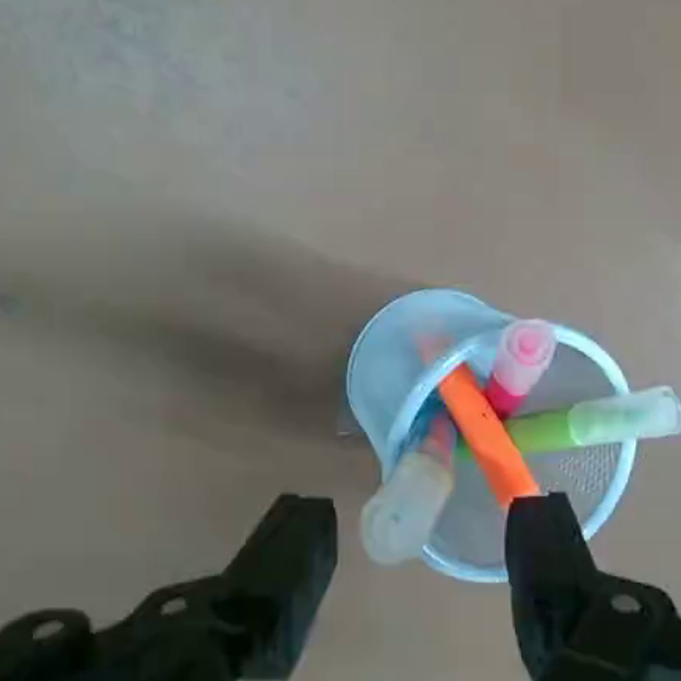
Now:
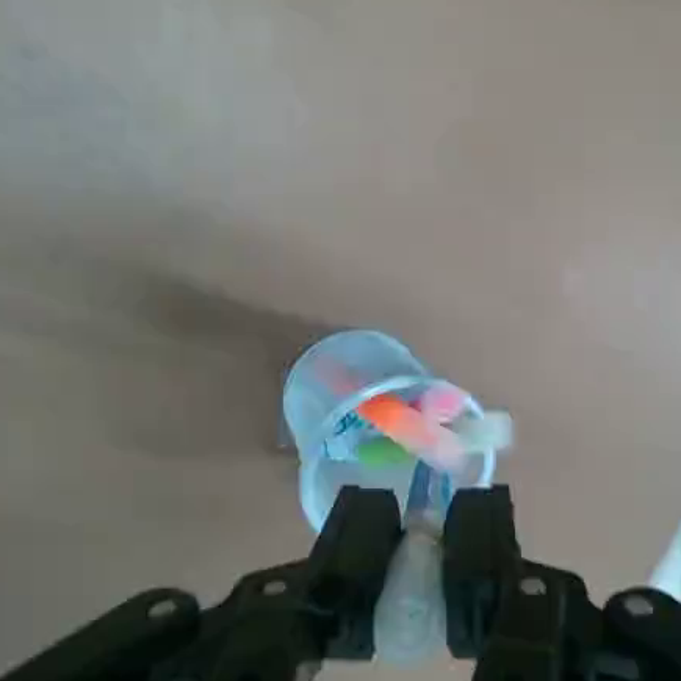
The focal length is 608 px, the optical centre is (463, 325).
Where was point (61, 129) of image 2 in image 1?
[92, 9]
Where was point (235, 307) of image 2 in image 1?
[296, 255]
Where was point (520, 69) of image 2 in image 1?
out of view
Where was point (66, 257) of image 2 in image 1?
[91, 177]
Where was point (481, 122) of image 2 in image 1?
[600, 40]
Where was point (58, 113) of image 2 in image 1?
out of view
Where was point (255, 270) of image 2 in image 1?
[323, 208]
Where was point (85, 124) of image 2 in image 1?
[121, 5]
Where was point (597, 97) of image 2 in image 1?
out of view
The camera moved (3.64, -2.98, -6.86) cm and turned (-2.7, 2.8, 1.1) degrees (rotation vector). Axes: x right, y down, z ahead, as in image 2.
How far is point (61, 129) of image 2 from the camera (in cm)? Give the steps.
Same point in image 1: (92, 9)
Lens distortion: small
Corrected for the turn = (92, 9) rotated by (2.7, -2.8, -1.1) degrees = (33, -32)
Parallax in y = -32 - 129 = -161 px
Pixels from centre = -32 - 325 = -357 px
Depth = (focal length * move down - pixels from centre * move ahead) / parallax = (608 * (-2.98) - (-357) * (-6.86)) / (-161) = (-1811.84 - 2449.02) / (-161) = -4260.86 / (-161) = 26.5 cm
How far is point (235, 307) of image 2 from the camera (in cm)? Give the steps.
Same point in image 1: (296, 255)
Lens distortion: small
Corrected for the turn = (296, 255) rotated by (2.7, -2.8, -1.1) degrees = (261, 228)
Parallax in y = 228 - 307 = -79 px
Pixels from centre = 228 - 325 = -97 px
Depth = (focal length * move down - pixels from centre * move ahead) / parallax = (608 * (-2.98) - (-97) * (-6.86)) / (-79) = (-1811.84 - 665.42) / (-79) = -2477.26 / (-79) = 31.4 cm
